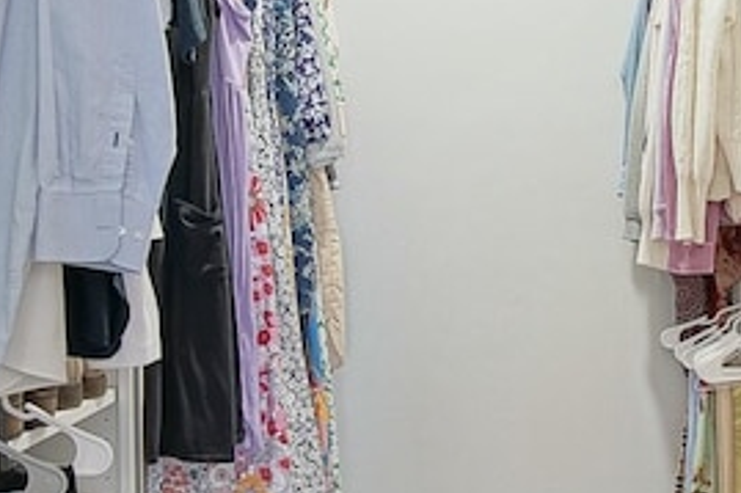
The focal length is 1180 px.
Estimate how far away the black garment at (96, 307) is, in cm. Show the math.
Edge pixels: (96, 269), (96, 360)
Physical span ~ 10.1 cm
Span in the image = 360 - 269 = 91 px
Depth = focal length * physical span / span in the image = 1180 * 10.1 / 91 = 131.0 cm
